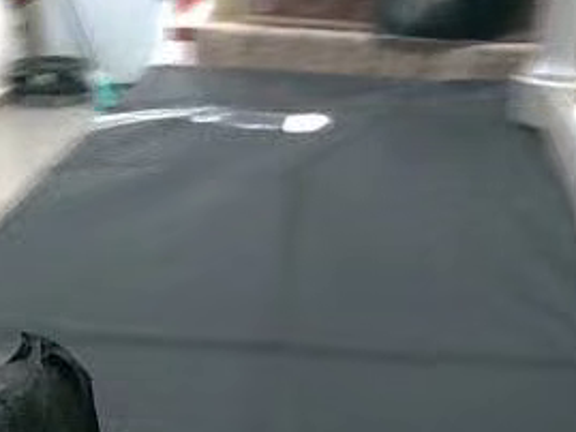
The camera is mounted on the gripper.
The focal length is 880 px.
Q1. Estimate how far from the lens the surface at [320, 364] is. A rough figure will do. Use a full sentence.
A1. Relative to the camera, the surface at [320, 364] sits at a depth of 31 cm.

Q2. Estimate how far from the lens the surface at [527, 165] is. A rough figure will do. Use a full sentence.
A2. Relative to the camera, the surface at [527, 165] sits at a depth of 57 cm.

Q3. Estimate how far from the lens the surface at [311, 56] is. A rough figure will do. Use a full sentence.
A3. Relative to the camera, the surface at [311, 56] sits at a depth of 117 cm.

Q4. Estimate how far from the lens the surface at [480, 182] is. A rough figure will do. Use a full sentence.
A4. Relative to the camera, the surface at [480, 182] sits at a depth of 53 cm.

